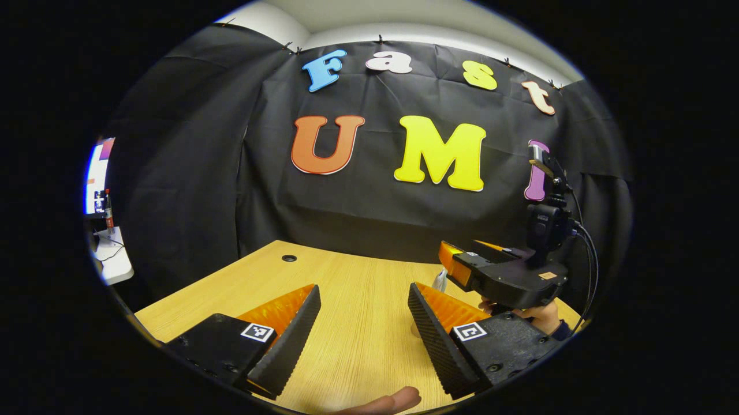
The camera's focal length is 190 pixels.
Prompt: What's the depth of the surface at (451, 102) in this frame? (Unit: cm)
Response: Looks like 56.9 centimeters.

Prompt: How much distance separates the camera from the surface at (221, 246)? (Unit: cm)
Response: It's 57.3 centimeters away.

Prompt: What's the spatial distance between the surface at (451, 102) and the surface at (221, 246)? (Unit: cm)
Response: It's about 115.4 centimeters.

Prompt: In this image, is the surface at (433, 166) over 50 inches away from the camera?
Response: no

